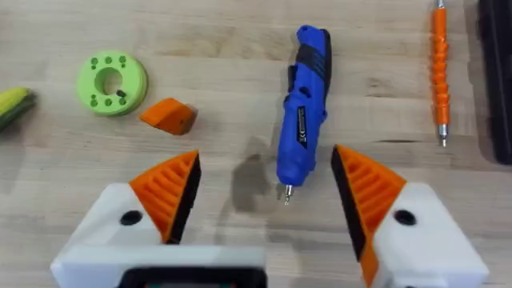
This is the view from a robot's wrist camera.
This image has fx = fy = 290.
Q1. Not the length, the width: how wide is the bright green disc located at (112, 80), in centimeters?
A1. Roughly 9.2 cm.

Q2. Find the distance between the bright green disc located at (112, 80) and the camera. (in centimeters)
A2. It's 40.7 cm away.

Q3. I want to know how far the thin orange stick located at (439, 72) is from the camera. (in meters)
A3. 0.383 m.

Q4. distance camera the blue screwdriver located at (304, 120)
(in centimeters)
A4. I'd say 35.0 cm.

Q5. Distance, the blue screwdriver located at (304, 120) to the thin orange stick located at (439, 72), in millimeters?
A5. Just about 196 mm.

